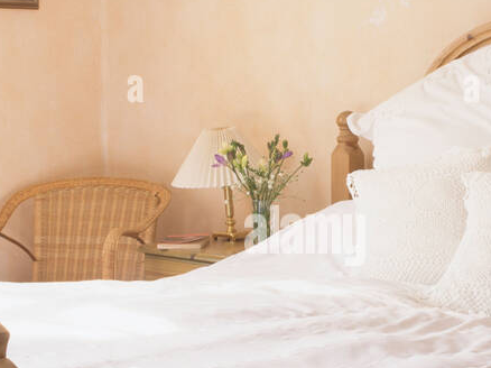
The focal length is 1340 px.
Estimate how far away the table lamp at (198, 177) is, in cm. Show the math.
Edges: (210, 128), (214, 237)
Actual size ≈ 37.2 cm
Size in the image = √((214 − 210)² + (237 − 128)²) = 109 px
Depth = focal length × actual size / size in the image = 1340 × 37.2 / 109 = 457.3 cm
